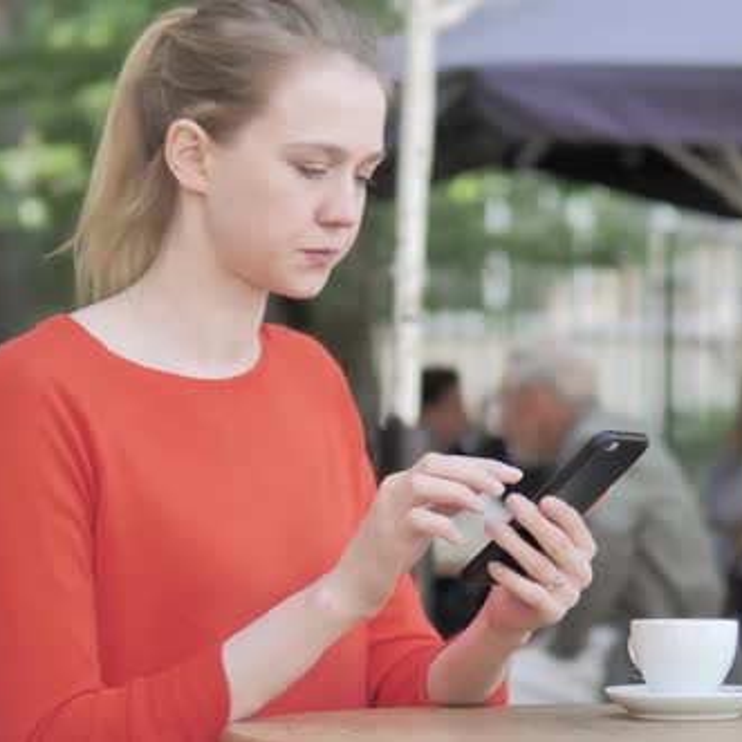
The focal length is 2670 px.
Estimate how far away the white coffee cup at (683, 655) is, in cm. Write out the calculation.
Endpoints: (629, 655), (736, 655)
True span ≈ 10.5 cm
Apparent span = 736 - 629 = 107 px
Distance from the camera = focal length · true span / apparent span = 2670 · 10.5 / 107 = 262.0 cm
